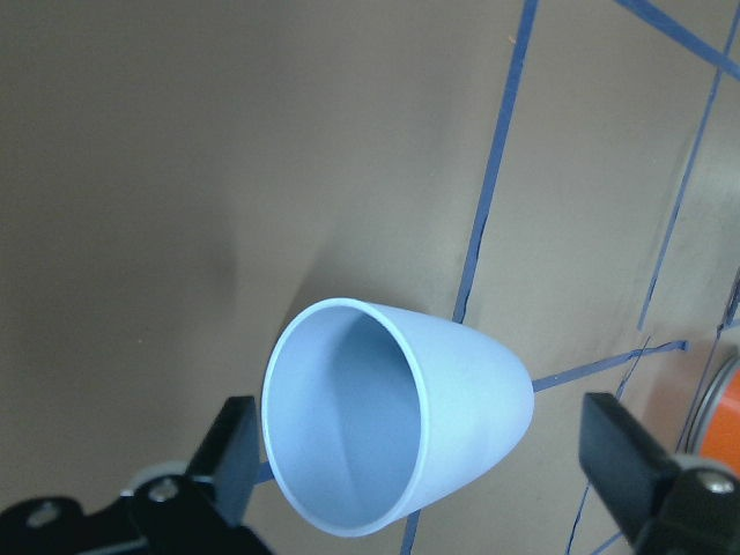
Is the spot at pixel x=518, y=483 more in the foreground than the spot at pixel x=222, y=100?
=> no
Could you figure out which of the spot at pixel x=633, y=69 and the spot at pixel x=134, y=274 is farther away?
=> The spot at pixel x=633, y=69 lies farther out.
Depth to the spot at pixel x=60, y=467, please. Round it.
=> 0.17 metres.
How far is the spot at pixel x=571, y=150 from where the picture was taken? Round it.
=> Depth: 0.31 metres.
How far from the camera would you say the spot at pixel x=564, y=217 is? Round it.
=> Close to 0.32 metres.
